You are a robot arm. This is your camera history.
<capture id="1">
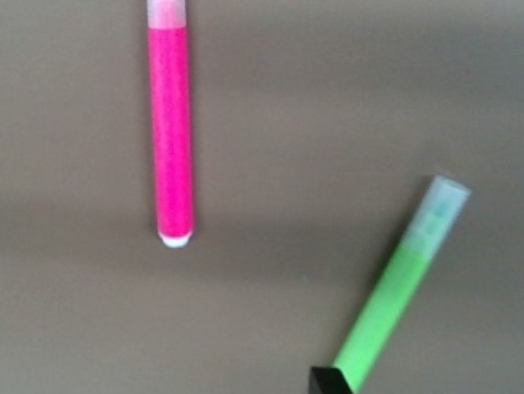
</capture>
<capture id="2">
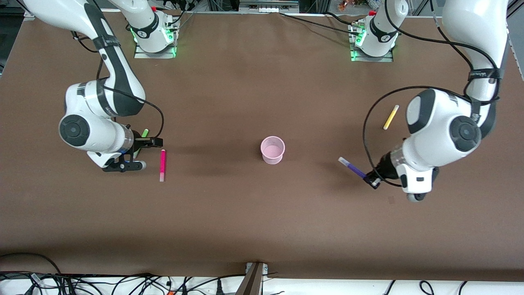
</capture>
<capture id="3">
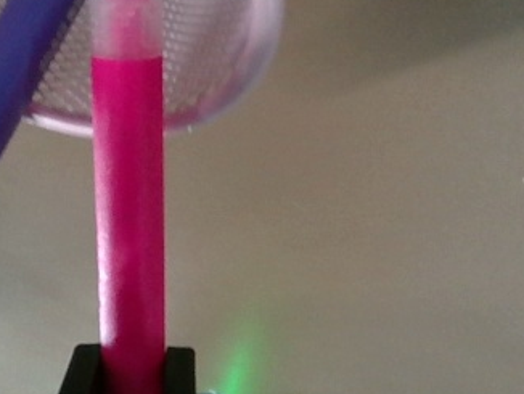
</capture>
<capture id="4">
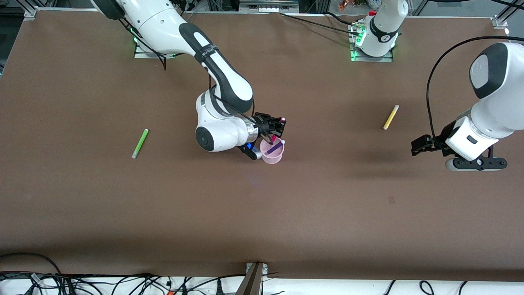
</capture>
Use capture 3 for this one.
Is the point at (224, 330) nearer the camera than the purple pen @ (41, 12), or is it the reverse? The purple pen @ (41, 12).
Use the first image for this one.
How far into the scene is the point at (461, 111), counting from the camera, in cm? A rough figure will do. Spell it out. Twenty-eight centimetres.
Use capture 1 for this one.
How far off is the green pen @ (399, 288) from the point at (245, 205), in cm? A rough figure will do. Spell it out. Eight centimetres.
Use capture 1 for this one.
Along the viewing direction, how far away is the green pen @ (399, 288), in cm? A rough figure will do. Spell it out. Thirty centimetres.
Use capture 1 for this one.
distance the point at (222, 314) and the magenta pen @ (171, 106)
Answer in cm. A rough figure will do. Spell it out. Eleven centimetres.
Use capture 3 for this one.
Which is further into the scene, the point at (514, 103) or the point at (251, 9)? The point at (514, 103).
